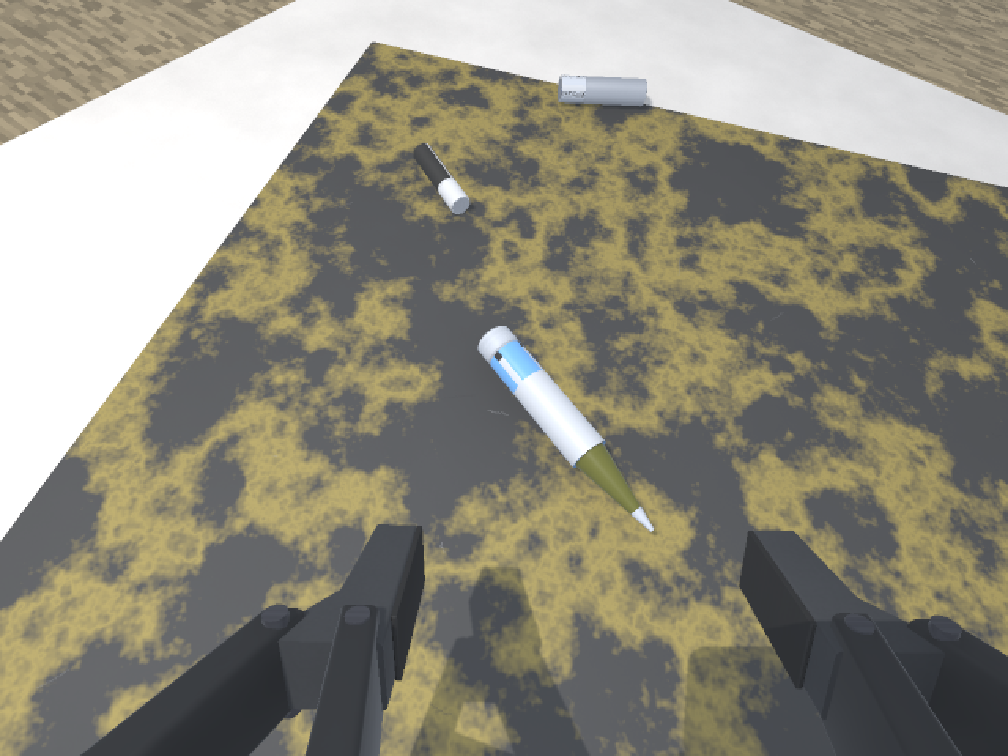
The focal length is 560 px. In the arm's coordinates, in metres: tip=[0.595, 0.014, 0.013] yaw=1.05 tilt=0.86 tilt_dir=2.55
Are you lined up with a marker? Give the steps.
Marker: at (558, 416)
Spot straight below the gripper: (547, 597)
Error right in the picture ≈ 0.004 m
Error up in the picture ≈ 0.061 m
Picture right, in the arm's axes = (cos(yaw), sin(yaw)) = (cos(1.05), sin(1.05)) = (0.498, 0.867)
Picture up, in the arm's axes = (-sin(yaw), cos(yaw)) = (-0.867, 0.498)
Move = error right × picture right + error up × picture up = 0.004 × (0.498, 0.867) + 0.061 × (-0.867, 0.498) = (-0.051, 0.034) m
New position = tip + move = (0.595, 0.014) + (-0.051, 0.034) = (0.544, 0.048) m
Distance to move = √((-0.051)² + 0.034²) = 0.061 m
Lined up (within 0.02 m)? 0.061 ≥ 0.02, so no
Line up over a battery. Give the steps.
Battery: at (441, 178)
Spot straight below the gripper: (547, 597)
Error right in the picture ≈ -0.049 m
Error up in the picture ≈ 0.191 m
Picture right, in the arm's axes = (cos(yaw), sin(yaw)) = (cos(1.05), sin(1.05)) = (0.498, 0.867)
Picture up, in the arm's axes = (-sin(yaw), cos(yaw)) = (-0.867, 0.498)
Move = error right × picture right + error up × picture up = -0.049 × (0.498, 0.867) + 0.191 × (-0.867, 0.498) = (-0.190, 0.053) m
New position = tip + move = (0.595, 0.014) + (-0.190, 0.053) = (0.405, 0.067) m
Distance to move = √((-0.190)² + 0.053²) = 0.197 m
Already lined up (within 0.02 m)? 0.197 ≥ 0.02, so no
